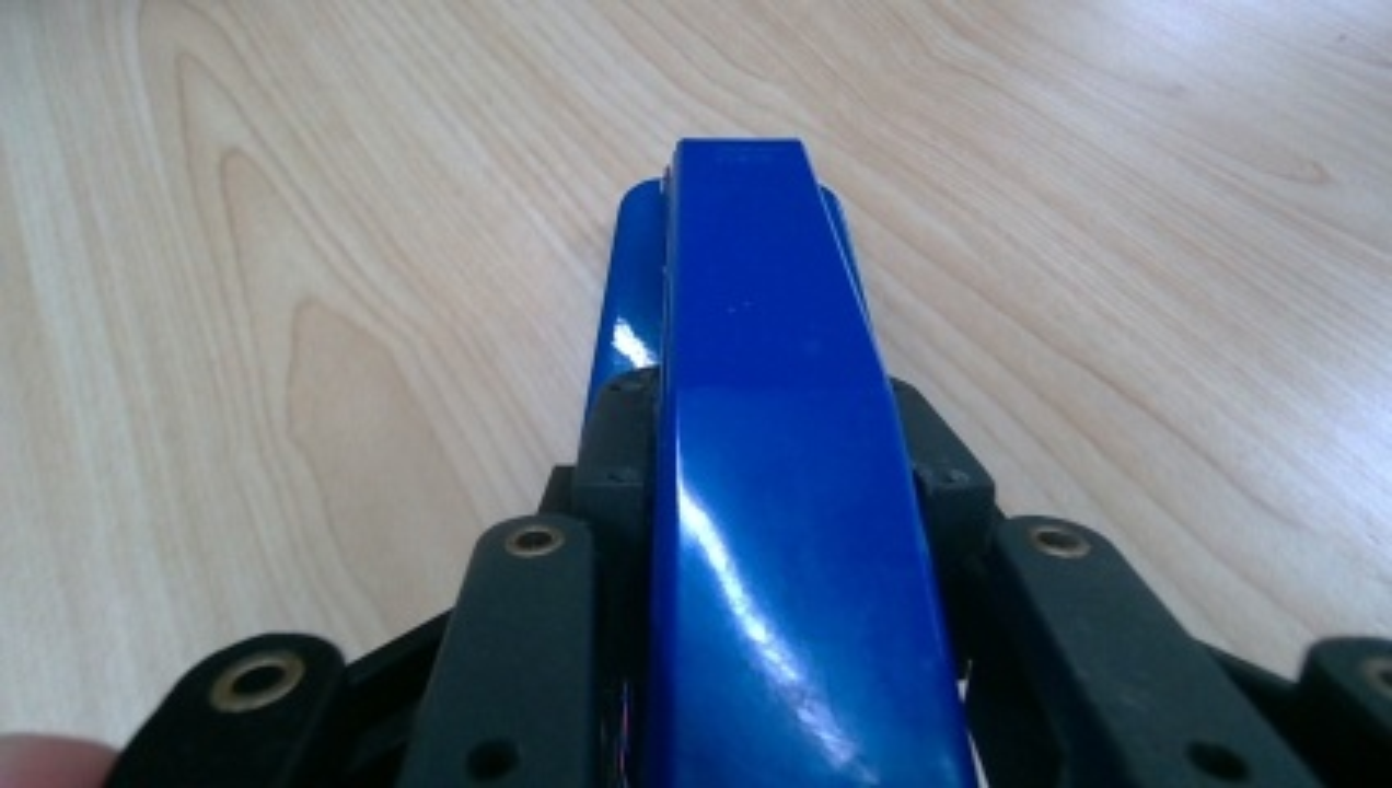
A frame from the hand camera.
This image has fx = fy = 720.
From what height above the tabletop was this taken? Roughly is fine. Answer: It's 117 mm up.
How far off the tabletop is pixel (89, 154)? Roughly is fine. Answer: It's 0 mm up.
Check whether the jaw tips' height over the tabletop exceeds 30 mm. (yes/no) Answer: No
